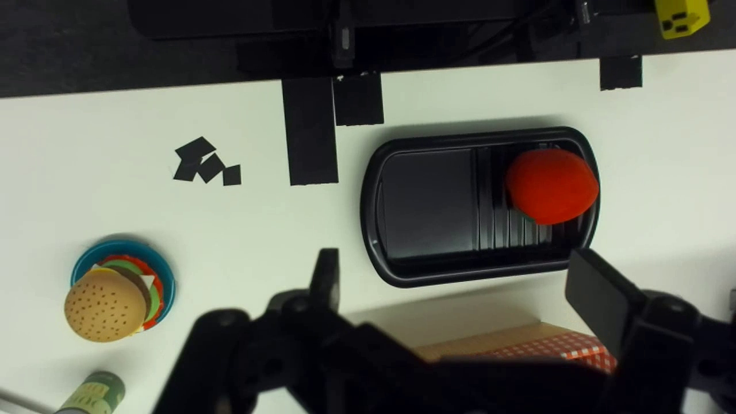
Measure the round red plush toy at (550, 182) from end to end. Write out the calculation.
Physical span ≈ 7.6 cm
Edges: (538, 149), (565, 221)
Span in pixels = √((565 − 538)² + (221 − 149)²) = 77 px
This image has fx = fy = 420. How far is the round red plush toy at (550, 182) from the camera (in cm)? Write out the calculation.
Depth = focal length × physical span ÷ span in pixels = 420 × 7.6 ÷ 77 = 41.5 cm
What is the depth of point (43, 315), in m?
0.440
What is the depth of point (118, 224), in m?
0.431
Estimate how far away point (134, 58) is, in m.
1.007
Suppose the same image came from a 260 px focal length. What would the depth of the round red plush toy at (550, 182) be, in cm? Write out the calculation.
Depth = focal length × physical span ÷ span in pixels = 260 × 7.6 ÷ 77 = 25.7 cm
